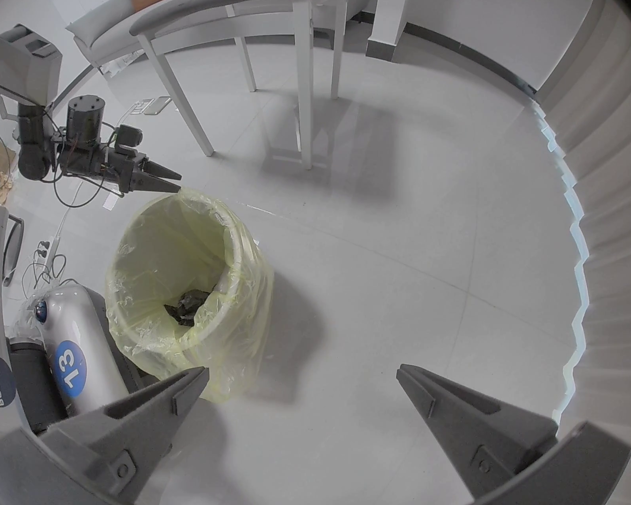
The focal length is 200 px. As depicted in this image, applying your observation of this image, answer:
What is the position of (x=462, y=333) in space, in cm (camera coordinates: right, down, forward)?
(37.8, 19.7, 43.7)

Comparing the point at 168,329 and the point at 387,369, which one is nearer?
the point at 168,329

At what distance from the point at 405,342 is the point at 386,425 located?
0.204m

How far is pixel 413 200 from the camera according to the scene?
54.5 centimetres

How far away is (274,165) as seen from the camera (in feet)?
1.878

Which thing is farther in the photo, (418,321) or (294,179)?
(294,179)

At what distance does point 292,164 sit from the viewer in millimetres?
573

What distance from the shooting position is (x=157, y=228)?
0.271 m

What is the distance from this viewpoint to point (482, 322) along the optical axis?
0.445 m

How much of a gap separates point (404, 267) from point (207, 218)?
0.439 metres

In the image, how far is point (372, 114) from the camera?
0.654m

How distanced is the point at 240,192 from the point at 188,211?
0.286 metres

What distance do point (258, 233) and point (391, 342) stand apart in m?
0.415

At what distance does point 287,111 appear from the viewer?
653 mm

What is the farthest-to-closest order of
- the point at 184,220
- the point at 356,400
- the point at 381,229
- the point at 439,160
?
the point at 439,160 → the point at 381,229 → the point at 356,400 → the point at 184,220

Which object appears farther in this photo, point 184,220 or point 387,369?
point 387,369

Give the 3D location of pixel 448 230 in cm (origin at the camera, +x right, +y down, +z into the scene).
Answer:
(37.0, -6.6, 52.0)

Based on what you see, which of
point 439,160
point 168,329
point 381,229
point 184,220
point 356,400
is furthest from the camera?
point 439,160

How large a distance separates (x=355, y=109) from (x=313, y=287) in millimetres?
643

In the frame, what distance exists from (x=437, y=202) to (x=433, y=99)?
567 mm

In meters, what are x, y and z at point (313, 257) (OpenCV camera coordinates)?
(-0.005, 0.011, 0.489)

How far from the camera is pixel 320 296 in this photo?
1.514ft

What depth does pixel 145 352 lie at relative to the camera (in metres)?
0.186
